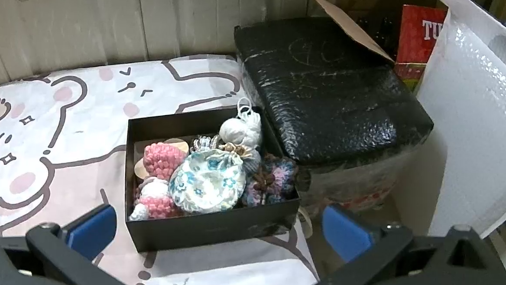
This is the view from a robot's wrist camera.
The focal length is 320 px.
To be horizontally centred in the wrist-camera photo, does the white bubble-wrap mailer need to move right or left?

left

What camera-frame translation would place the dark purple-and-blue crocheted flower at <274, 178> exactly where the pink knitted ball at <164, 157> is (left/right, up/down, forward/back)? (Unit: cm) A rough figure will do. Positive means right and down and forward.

(-13, -2, 2)

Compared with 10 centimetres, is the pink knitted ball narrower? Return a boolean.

true

